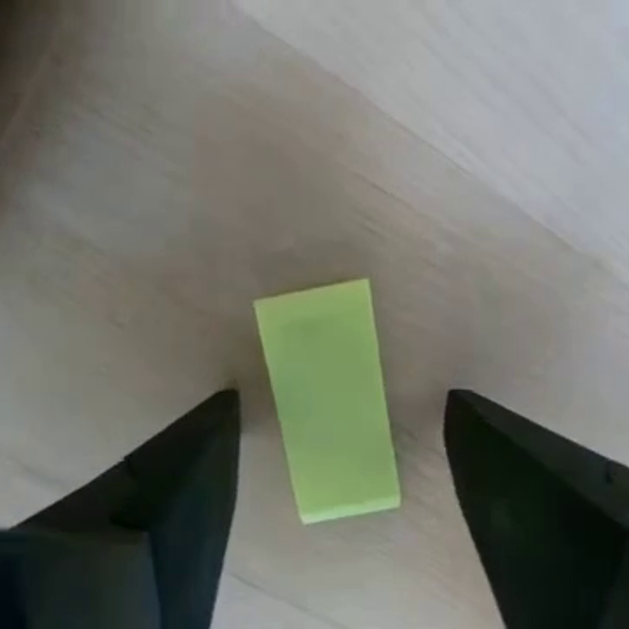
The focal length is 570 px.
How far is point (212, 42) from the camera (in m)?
0.094
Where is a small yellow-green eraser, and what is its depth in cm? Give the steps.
Pixel: (315, 322)
Edges: (277, 412), (382, 392)
Size in the image = √((382 - 277)² + (412 - 392)²) = 107 px
True size ≈ 2.1 cm
Distance from the camera = focal length × true size / size in the image = 570 × 2.1 / 107 = 11.2 cm
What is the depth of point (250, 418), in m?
0.114
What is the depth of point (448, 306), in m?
0.109
